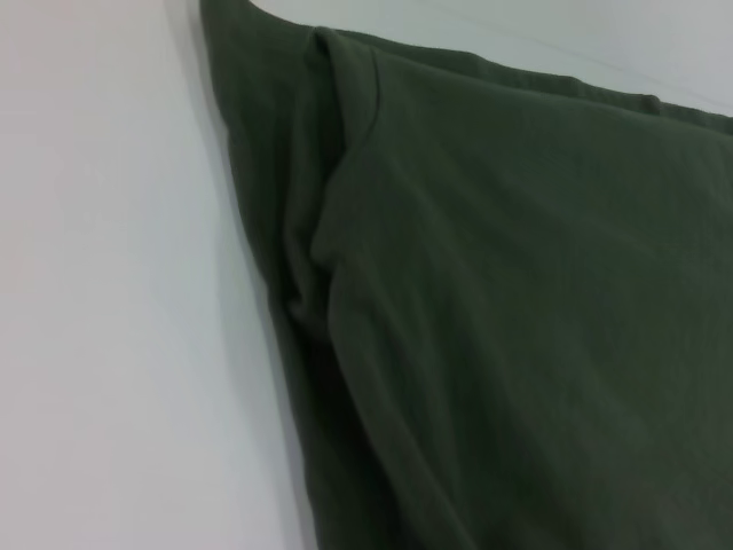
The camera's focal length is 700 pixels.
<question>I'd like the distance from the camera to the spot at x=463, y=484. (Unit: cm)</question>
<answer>21.4</answer>
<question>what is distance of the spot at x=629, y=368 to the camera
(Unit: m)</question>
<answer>0.277</answer>
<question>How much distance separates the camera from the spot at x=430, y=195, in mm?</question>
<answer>270</answer>
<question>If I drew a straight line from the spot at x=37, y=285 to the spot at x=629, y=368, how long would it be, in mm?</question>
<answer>215</answer>
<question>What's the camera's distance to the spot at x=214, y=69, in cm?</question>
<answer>25.2</answer>
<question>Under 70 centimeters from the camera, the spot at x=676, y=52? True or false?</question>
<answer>True</answer>
